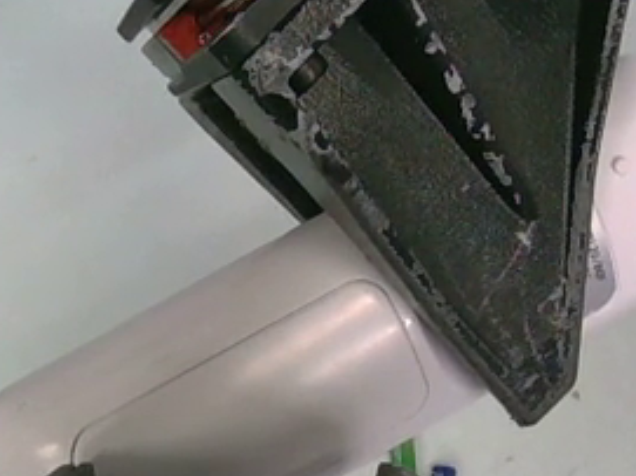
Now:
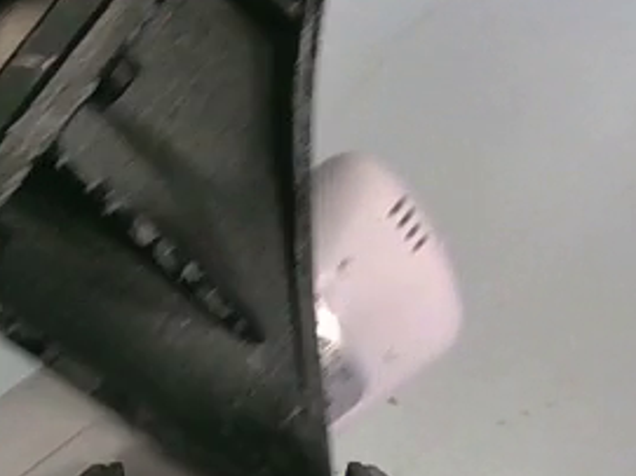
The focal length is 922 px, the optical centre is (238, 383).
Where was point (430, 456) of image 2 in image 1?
[608, 461]
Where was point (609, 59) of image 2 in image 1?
out of view
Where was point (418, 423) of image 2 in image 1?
[601, 425]
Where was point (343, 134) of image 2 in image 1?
hidden
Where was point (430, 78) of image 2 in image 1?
out of view
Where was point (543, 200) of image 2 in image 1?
out of view
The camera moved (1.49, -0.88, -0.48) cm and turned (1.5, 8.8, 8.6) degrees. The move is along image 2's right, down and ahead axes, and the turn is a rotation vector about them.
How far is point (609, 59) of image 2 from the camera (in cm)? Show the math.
Match in image 1: out of view, so can't triangulate
Depth ≈ 56.0 cm
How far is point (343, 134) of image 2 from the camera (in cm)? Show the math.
Match in image 1: hidden, so can't triangulate
Depth ≈ 48.7 cm
